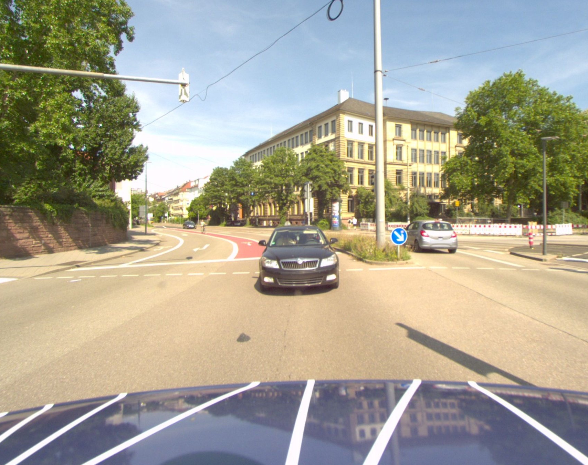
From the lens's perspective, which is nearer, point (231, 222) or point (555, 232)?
point (555, 232)

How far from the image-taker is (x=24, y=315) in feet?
21.6

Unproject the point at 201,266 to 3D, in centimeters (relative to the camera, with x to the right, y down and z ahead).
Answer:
(-359, 130, 1269)

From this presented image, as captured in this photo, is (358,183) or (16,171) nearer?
(16,171)

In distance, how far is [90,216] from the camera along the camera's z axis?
1995 cm

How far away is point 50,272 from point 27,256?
212 inches

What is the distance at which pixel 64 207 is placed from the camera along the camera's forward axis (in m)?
17.7

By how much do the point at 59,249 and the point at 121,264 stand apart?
5858mm

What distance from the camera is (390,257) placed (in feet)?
35.2

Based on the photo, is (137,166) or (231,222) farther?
(231,222)

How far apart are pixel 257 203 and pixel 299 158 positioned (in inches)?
703

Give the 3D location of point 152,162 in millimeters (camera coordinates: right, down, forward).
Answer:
(-16146, -8179, 36964)

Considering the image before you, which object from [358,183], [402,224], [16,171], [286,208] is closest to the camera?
[16,171]

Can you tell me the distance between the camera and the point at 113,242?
23.5 metres

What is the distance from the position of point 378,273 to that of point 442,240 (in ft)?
15.0

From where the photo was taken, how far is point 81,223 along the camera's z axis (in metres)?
19.2

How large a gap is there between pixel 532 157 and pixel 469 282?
3829 centimetres

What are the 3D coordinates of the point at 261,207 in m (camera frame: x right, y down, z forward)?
(-7.83, -6.34, 79.47)

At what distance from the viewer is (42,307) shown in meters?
7.18

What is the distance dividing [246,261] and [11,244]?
10650 mm

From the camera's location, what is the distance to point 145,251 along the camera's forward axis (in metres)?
20.5

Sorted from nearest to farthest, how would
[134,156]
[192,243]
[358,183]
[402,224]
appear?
1. [192,243]
2. [134,156]
3. [402,224]
4. [358,183]

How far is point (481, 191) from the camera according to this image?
40473 millimetres
